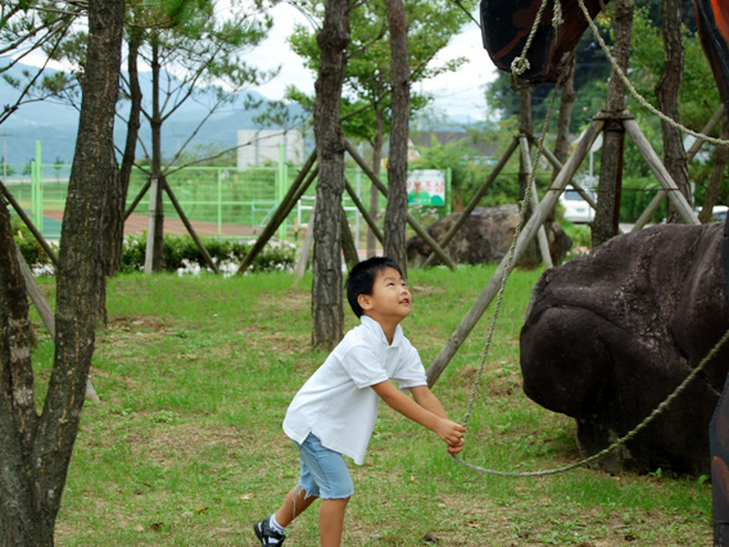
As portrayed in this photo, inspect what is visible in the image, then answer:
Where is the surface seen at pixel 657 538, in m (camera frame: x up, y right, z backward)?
(-1.14, 1.26, -3.71)

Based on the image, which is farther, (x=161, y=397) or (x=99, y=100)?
(x=161, y=397)

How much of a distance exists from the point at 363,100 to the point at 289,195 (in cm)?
655

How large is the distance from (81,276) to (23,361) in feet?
1.33

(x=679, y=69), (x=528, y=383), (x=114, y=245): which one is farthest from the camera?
(x=114, y=245)

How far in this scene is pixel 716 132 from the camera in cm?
1477

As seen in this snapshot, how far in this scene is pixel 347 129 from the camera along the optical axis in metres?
18.0

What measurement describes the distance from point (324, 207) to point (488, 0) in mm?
3873

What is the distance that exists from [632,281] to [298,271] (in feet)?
23.4

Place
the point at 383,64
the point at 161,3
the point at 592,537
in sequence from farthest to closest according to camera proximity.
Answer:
1. the point at 383,64
2. the point at 161,3
3. the point at 592,537

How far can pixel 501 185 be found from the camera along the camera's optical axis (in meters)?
27.9

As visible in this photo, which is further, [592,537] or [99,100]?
[592,537]

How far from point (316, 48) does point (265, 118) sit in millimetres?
1980

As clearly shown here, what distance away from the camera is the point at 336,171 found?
754 cm

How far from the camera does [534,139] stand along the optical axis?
11.1m

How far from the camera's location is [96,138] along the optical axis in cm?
297

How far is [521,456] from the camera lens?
4.89 meters

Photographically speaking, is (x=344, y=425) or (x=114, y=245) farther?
(x=114, y=245)

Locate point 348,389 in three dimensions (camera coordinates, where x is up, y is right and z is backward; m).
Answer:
(-0.44, -0.06, -3.24)

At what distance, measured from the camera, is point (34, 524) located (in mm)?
2979

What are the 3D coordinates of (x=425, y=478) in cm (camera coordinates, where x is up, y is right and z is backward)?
(-107, 32, -454)

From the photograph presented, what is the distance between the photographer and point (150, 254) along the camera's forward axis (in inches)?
504

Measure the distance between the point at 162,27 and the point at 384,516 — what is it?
11.2 ft
